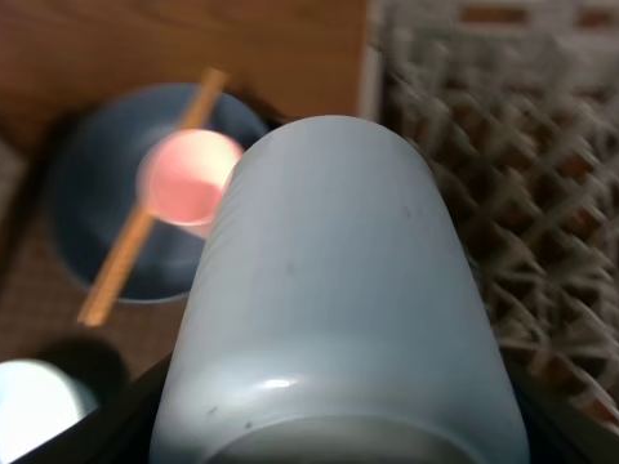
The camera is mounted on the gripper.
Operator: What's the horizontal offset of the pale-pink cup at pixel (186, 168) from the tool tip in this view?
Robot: left: 4.2 in
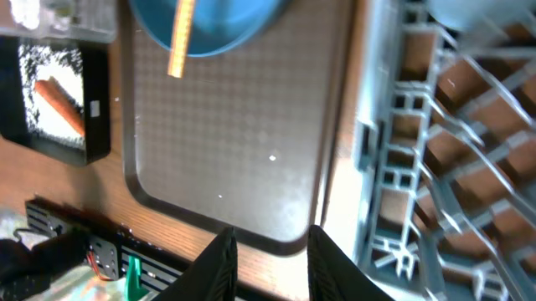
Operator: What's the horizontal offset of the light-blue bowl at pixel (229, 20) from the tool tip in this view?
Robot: left: 1.6 in
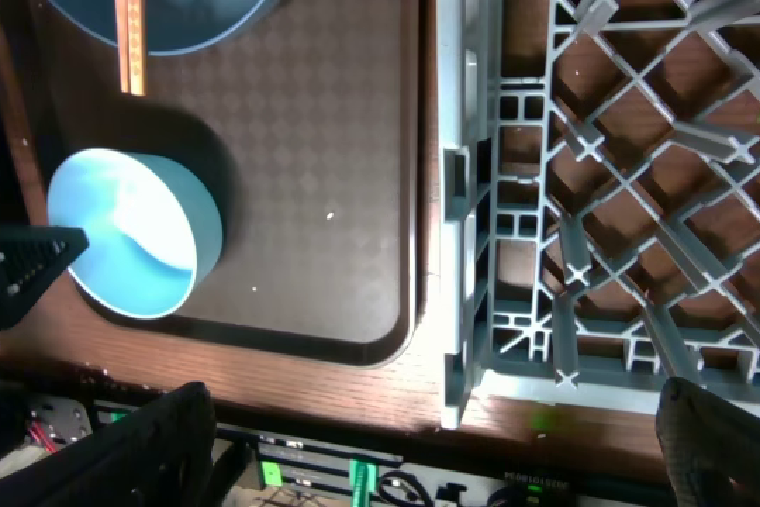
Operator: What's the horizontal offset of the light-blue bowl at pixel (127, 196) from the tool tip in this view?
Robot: left: 8.9 in
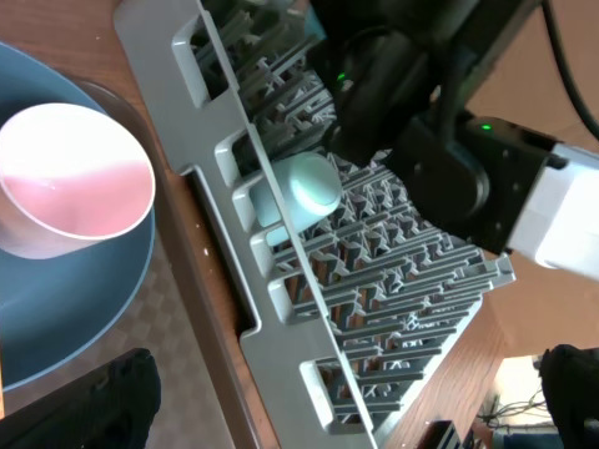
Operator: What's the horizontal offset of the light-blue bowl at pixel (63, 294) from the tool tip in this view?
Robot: left: 7.1 in
